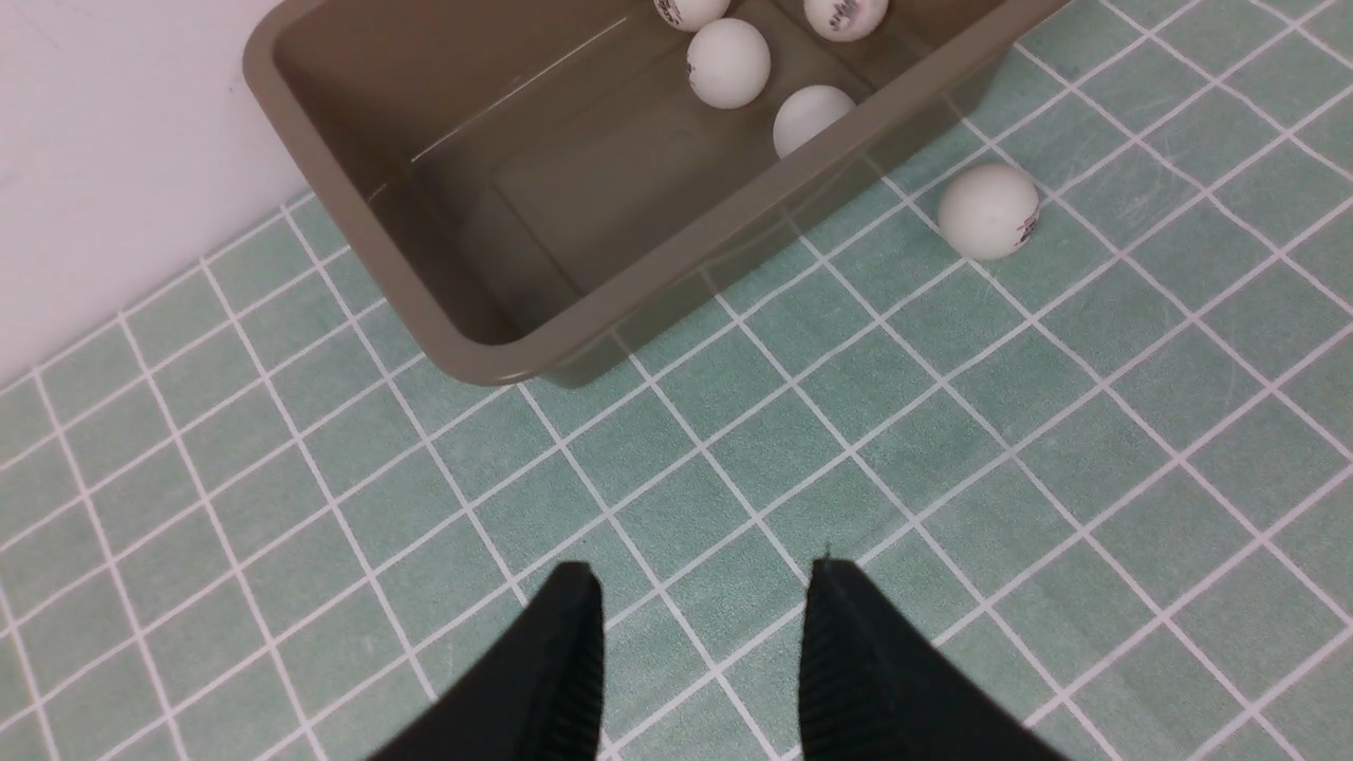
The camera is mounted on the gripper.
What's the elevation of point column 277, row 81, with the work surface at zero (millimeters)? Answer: 92 mm
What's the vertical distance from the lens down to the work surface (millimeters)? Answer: 375 mm
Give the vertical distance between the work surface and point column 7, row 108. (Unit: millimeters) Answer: 117 mm
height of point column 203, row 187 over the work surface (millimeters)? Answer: 31 mm
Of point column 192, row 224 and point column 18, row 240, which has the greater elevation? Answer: point column 18, row 240
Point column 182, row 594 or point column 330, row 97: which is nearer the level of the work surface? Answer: point column 182, row 594
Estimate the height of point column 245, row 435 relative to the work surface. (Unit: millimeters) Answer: 0 mm
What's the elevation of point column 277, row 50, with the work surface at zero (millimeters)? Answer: 90 mm
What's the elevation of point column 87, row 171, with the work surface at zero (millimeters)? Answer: 72 mm
